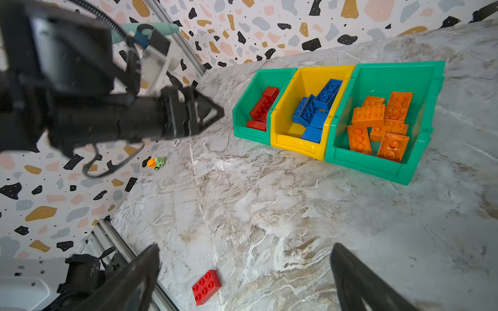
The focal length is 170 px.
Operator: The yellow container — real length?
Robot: 183 millimetres
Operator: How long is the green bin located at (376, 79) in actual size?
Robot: 183 millimetres
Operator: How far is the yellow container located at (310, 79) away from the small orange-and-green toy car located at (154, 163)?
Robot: 546 millimetres
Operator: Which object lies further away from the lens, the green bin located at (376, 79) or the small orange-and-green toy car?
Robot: the small orange-and-green toy car
